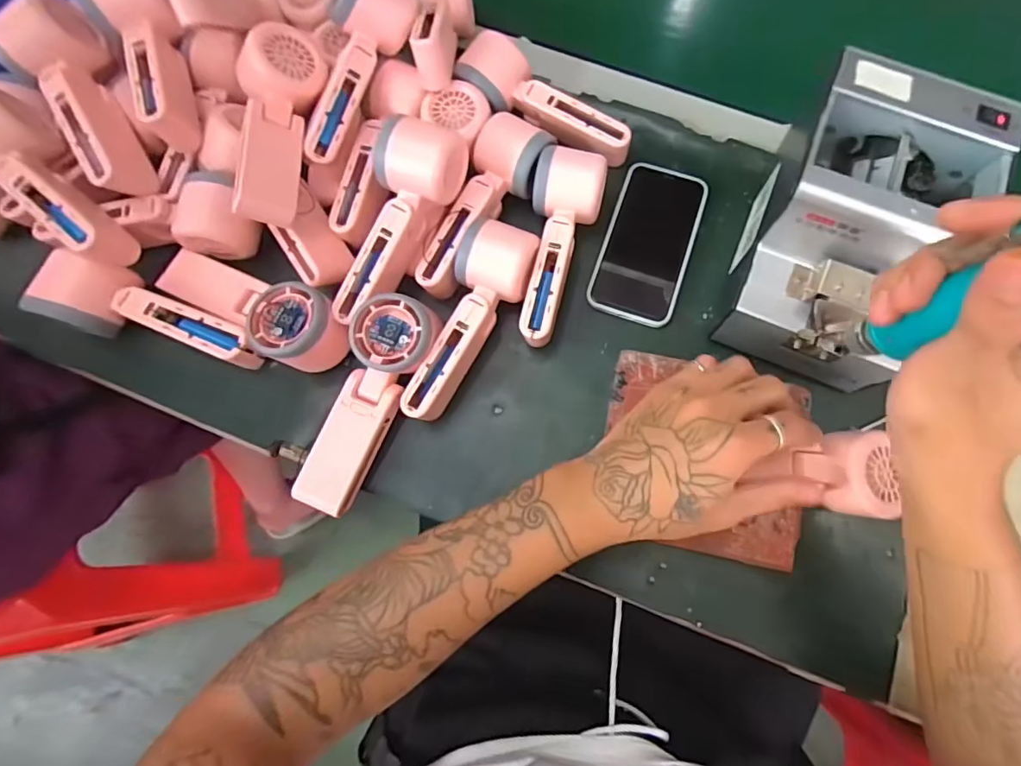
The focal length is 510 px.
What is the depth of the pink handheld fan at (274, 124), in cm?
40.1
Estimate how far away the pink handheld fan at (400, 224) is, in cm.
40.4
